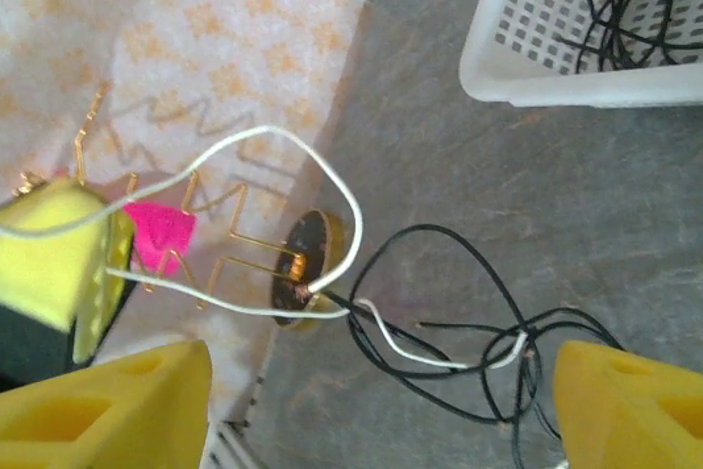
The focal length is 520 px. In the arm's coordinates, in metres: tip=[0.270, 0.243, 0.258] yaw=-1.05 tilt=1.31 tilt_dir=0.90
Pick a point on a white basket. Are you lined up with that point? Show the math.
White basket: pixel (515, 63)
Spot straight below the gripper: right of the image
Error right in the image ~ -0.061 m
Error up in the image ~ 0.249 m
Image right, in the arm's axes = (cos(yaw), sin(yaw)) = (cos(-1.05), sin(-1.05)) = (0.498, -0.867)
Image up, in the arm's axes = (-sin(yaw), cos(yaw)) = (0.867, 0.498)
Move = error right * image right + error up * image up = -0.061 * (0.498, -0.867) + 0.249 * (0.867, 0.498) = (0.186, 0.177) m
Goal = tip + move = (0.270, 0.243) + (0.186, 0.177) = (0.456, 0.420) m
Length of the move = sqrt(0.186**2 + 0.177**2) = 0.257 m
Lined up (within 0.02 m)? 0.257 >= 0.02, so no
